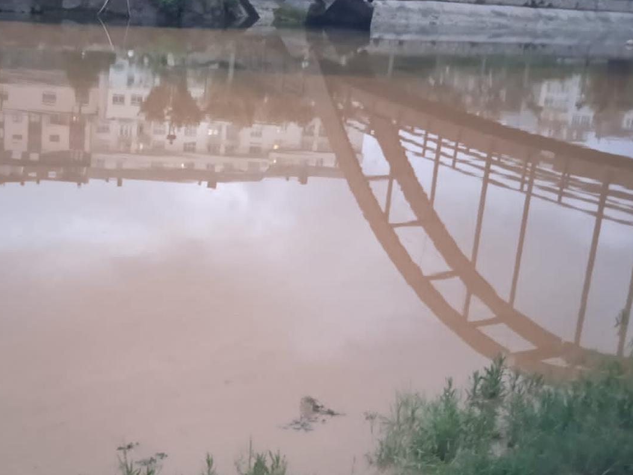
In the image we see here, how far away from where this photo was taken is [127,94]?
18277 millimetres

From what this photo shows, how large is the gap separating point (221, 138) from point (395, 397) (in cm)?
890

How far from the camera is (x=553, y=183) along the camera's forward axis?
1445cm

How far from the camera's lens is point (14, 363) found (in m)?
6.94

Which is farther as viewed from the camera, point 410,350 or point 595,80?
point 595,80

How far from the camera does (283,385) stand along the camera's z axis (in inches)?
281

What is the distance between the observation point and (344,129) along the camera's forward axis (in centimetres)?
1712

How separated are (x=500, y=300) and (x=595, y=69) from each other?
21.7 metres

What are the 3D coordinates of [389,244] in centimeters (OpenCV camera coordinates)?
(77, 7, 1089)

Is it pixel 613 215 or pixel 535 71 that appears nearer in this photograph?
pixel 613 215

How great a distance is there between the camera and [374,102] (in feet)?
65.9

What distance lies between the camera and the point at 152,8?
30886mm

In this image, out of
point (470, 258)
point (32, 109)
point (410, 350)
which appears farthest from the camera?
point (32, 109)

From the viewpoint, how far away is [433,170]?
577 inches

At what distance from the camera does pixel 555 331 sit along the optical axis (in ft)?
28.7

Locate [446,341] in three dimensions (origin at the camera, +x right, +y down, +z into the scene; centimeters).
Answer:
(104, 84, 830)

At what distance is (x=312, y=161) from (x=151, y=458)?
898cm

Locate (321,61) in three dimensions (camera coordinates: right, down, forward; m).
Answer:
(0.10, -4.49, 25.74)

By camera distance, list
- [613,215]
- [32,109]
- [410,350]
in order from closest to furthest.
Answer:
[410,350] → [613,215] → [32,109]

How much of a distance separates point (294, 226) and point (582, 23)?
3226cm

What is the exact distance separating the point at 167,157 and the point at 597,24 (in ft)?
101

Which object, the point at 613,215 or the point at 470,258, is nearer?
the point at 470,258

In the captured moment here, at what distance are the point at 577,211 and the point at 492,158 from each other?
3.24 metres
